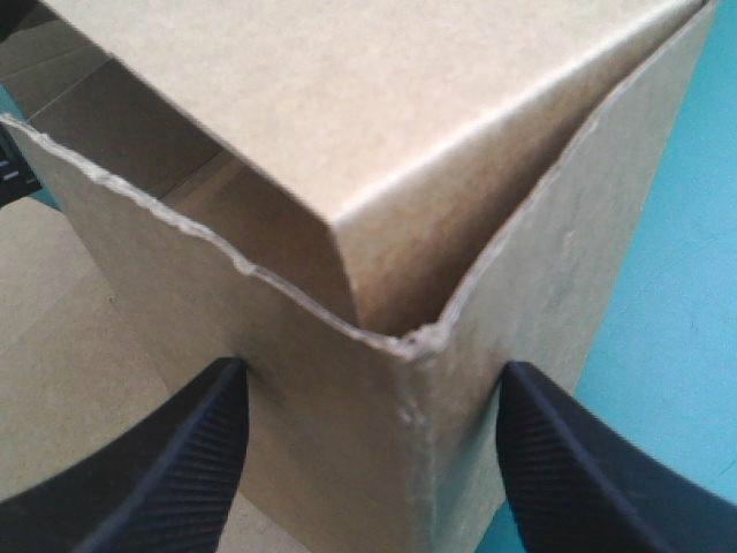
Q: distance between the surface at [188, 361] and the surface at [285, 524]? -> approx. 10.8 cm
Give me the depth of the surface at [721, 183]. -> approx. 27.7 cm
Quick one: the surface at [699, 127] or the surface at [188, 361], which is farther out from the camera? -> the surface at [699, 127]
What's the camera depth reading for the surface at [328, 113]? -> approx. 9.4 cm
